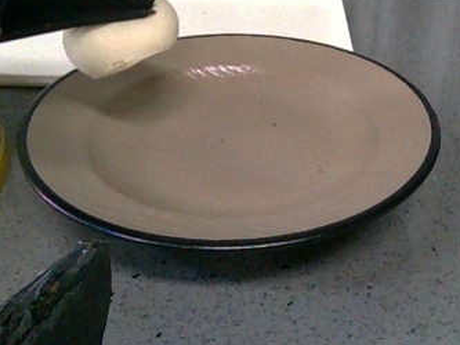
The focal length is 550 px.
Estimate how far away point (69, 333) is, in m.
0.083
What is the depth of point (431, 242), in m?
0.285
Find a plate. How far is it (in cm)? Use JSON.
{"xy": [238, 141], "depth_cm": 33.2}
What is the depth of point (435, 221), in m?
0.300
